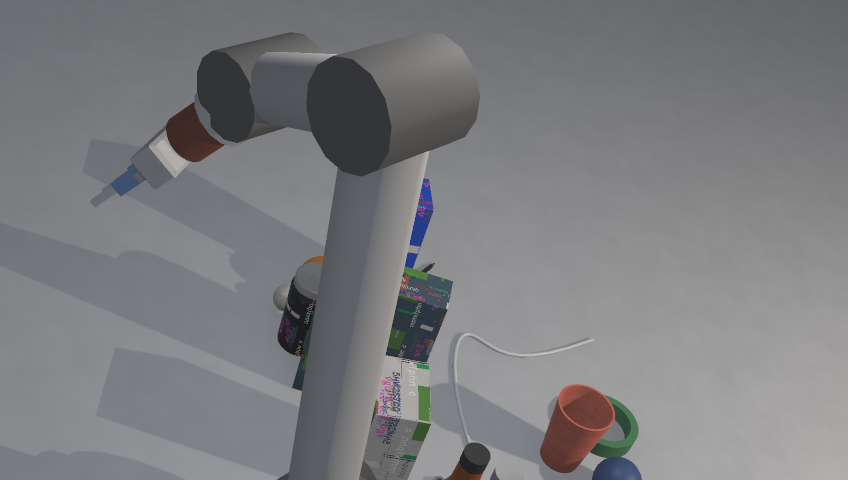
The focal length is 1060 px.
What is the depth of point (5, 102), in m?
1.736
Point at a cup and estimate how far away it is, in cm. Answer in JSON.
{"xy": [571, 437], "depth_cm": 140.0}
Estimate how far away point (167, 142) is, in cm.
118.6
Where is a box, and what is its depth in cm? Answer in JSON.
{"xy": [399, 418], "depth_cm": 122.8}
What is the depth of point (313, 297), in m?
1.411
